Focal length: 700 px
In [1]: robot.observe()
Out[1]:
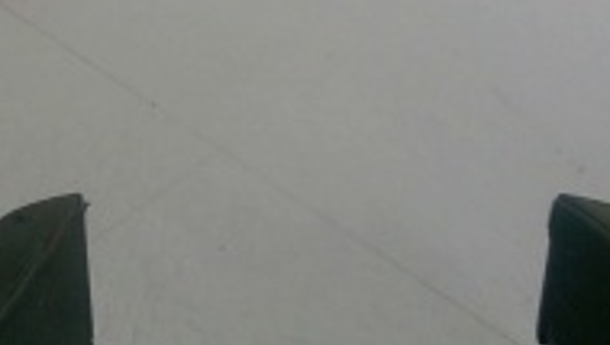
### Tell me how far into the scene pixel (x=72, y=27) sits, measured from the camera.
Roughly 23.7 cm.

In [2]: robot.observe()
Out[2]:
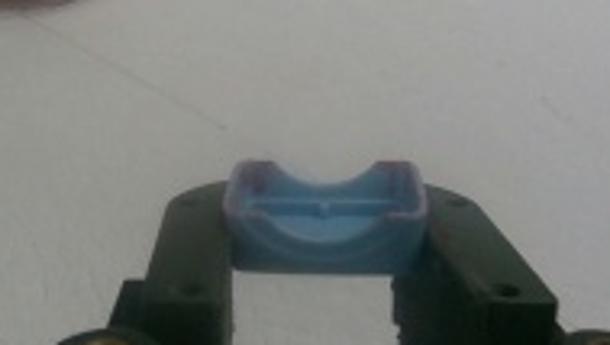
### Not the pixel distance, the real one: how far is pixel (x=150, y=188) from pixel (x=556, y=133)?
Roughly 13.3 cm.

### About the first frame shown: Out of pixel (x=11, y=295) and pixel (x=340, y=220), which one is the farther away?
Pixel (x=340, y=220).

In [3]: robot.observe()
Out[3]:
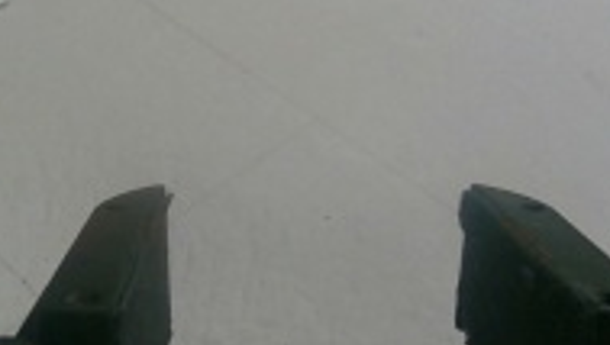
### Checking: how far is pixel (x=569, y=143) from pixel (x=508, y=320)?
Roughly 13.6 cm.

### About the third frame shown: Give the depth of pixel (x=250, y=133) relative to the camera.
Roughly 19.2 cm.

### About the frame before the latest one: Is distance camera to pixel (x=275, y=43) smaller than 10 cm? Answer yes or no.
No.

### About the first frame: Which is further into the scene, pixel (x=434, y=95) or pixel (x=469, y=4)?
Pixel (x=469, y=4).

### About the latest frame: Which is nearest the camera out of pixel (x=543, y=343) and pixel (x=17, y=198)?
Pixel (x=543, y=343).

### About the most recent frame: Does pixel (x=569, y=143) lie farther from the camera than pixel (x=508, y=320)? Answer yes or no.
Yes.

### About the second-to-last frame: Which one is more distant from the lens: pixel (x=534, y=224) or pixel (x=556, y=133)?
Pixel (x=556, y=133).

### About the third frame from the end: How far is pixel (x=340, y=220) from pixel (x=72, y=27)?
Roughly 11.9 cm.

